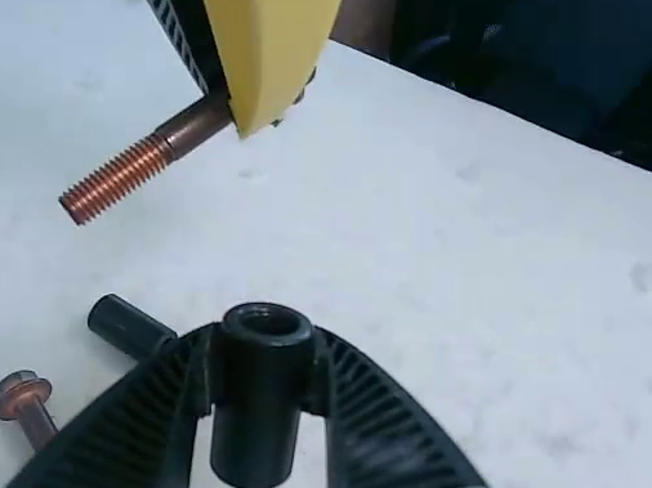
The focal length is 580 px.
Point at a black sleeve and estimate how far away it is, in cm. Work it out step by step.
Location: (258, 412)
Opposite edges: (232, 486), (274, 304)
Size in pixels = sqrt((274 - 232)^2 + (486 - 304)^2) = 187 px
Actual size ≈ 4.4 cm
Depth = focal length * actual size / size in pixels = 580 * 4.4 / 187 = 13.6 cm
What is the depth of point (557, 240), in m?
0.33
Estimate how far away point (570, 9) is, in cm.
56.5
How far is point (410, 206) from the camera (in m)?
0.33
